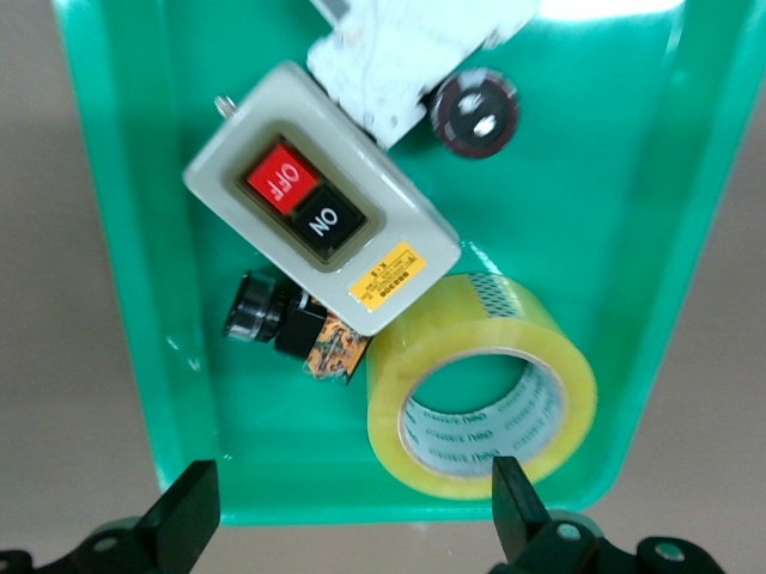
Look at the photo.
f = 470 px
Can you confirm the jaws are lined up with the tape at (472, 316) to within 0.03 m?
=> No.
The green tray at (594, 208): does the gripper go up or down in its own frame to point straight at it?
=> Up.
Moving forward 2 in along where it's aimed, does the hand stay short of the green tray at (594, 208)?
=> Yes.
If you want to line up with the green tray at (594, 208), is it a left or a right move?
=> Right.
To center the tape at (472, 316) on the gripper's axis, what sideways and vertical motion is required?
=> 0.047 m right and 0.048 m up.
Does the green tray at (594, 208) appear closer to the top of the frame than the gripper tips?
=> Yes.
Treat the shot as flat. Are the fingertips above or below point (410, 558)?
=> Above.
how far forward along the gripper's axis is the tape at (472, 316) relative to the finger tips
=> 0.043 m.
